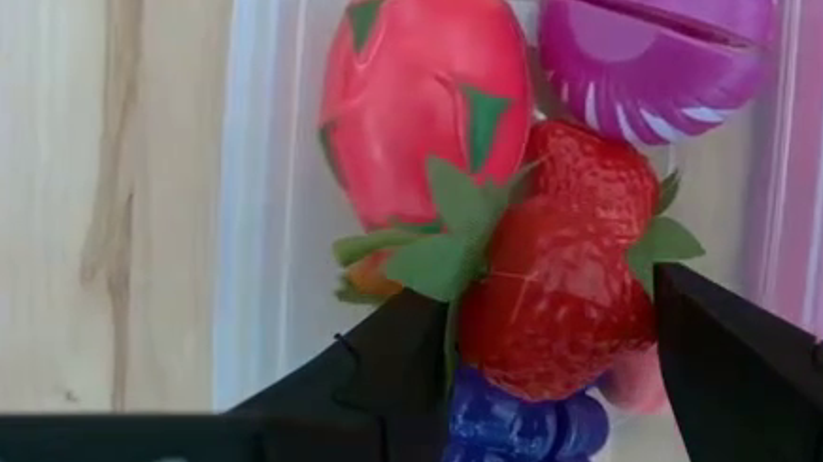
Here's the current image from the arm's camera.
Query: What is the depth gap between the gripper fingertips and the purple-and-white striped ball at (657, 8), along the approach direction only?
[1] 49 mm [2] 32 mm [3] 13 mm [4] 20 mm
Result: 2
Query: State the distance between the gripper fingertips and the red strawberry at (557, 306).
[1] 32 mm [2] 16 mm
Result: 2
Query: If the jaws kept going straight ahead, would they pass within 28 mm of the purple-and-white striped ball at (657, 8)?
[1] Yes [2] No
Result: 2
